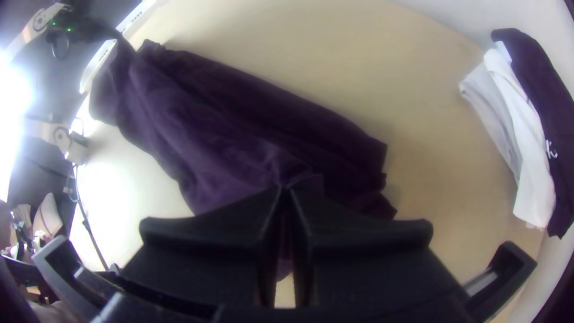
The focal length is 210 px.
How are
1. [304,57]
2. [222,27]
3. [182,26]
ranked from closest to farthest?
[304,57]
[222,27]
[182,26]

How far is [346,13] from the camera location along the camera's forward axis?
31.4cm

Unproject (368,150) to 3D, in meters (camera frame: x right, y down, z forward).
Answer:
(0.071, 0.012, 0.170)

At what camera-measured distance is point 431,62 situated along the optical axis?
9.62 inches

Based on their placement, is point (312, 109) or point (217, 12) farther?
point (217, 12)

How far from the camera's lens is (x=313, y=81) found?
0.877 feet

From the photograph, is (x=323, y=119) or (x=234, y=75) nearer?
(x=323, y=119)

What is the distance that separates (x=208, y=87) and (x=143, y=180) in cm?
18.6

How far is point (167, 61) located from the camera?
294mm

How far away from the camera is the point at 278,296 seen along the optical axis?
174 mm

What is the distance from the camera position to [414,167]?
0.656 ft

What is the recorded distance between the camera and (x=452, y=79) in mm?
227

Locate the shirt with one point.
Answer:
(227, 131)

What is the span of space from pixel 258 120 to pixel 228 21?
0.297 meters

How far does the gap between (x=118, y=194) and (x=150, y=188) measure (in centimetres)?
10.0

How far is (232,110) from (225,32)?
236 millimetres

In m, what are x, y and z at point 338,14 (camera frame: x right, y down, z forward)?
(0.091, -0.221, 0.316)

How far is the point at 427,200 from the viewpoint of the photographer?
0.599 ft
